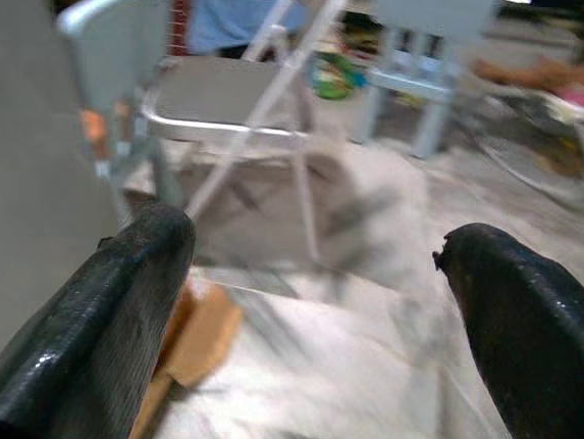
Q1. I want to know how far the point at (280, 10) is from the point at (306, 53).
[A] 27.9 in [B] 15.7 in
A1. B

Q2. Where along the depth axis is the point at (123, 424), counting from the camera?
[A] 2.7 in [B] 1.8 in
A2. A

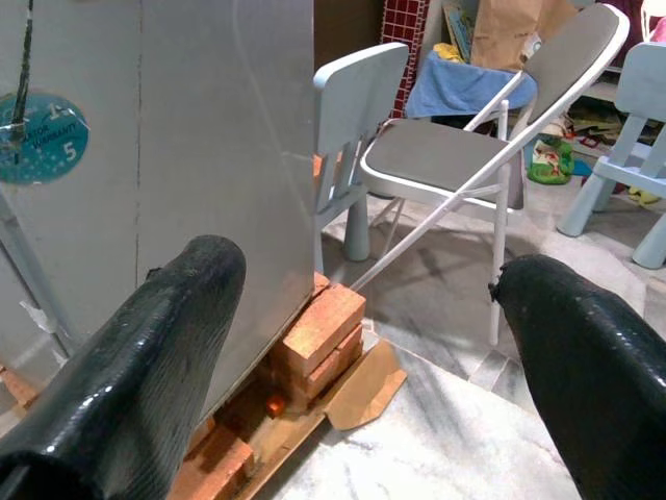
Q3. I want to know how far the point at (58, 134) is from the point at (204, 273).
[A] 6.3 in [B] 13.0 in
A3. B

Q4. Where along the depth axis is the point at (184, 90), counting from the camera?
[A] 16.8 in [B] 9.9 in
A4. A

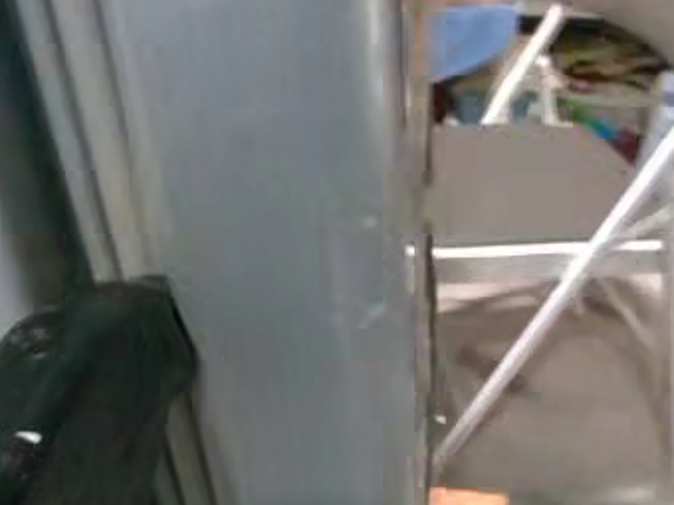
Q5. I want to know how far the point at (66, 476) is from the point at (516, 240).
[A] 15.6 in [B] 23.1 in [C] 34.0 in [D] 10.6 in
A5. C

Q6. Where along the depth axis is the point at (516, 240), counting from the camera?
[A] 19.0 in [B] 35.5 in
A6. B

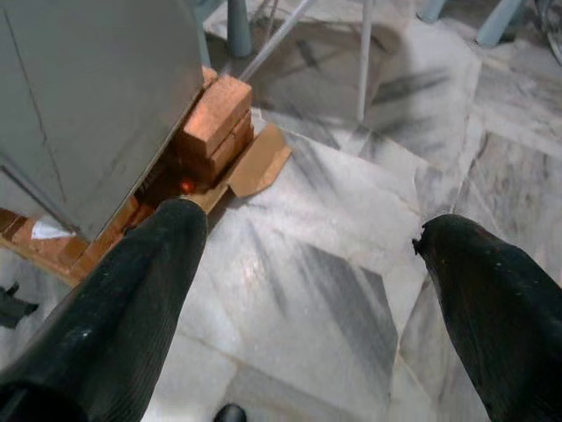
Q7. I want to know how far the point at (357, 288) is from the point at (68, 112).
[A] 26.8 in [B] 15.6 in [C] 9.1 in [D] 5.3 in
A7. A

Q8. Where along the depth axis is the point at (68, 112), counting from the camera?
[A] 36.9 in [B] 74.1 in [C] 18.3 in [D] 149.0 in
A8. C

